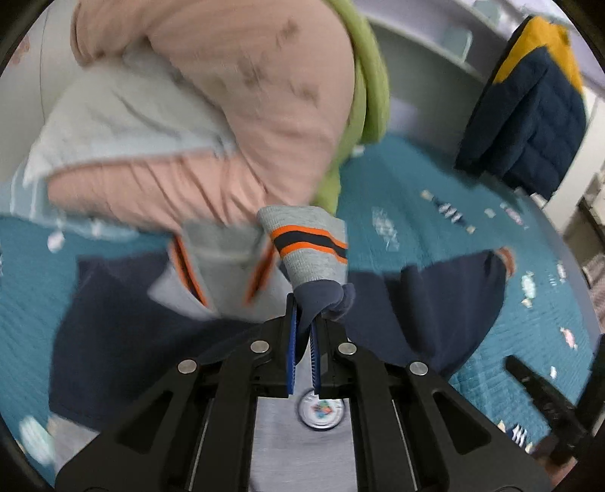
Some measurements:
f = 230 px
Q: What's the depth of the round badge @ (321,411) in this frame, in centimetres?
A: 17.9 centimetres.
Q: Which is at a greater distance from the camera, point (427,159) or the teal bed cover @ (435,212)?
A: Point (427,159).
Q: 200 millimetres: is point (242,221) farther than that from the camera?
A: Yes.
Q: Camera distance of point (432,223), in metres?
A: 0.429 metres.
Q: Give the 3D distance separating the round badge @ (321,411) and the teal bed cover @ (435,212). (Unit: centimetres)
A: 45.8 centimetres.
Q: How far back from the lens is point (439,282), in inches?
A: 12.5 inches.
